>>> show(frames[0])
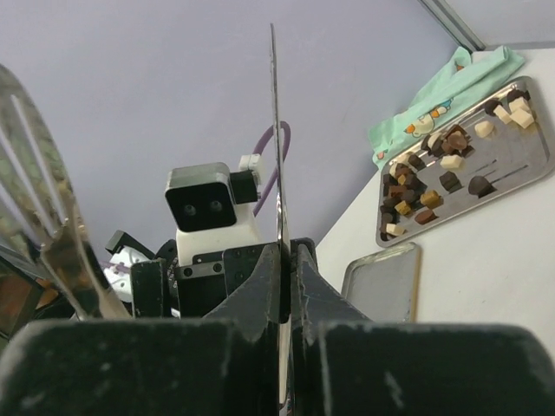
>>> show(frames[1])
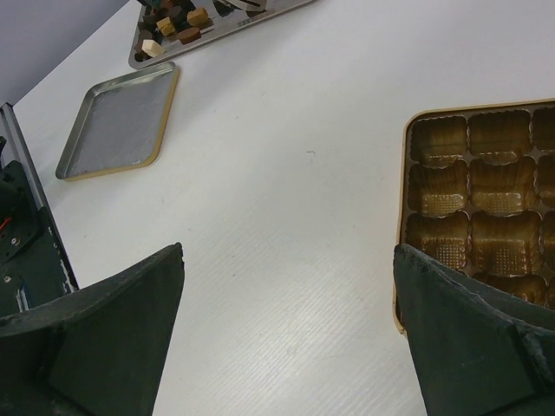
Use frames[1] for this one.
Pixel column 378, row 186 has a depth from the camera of 35.3 centimetres.
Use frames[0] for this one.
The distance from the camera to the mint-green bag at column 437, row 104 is 78.7 centimetres.
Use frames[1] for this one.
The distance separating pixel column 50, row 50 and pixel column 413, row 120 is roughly 77.4 centimetres.
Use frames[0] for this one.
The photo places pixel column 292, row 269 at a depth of 11.5 centimetres.
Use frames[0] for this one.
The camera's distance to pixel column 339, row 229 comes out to 92.2 centimetres.
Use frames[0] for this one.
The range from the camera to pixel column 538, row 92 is 61.7 centimetres.
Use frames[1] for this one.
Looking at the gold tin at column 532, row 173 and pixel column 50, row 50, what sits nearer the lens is the gold tin at column 532, row 173.
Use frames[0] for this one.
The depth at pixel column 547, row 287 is 43.8 centimetres.
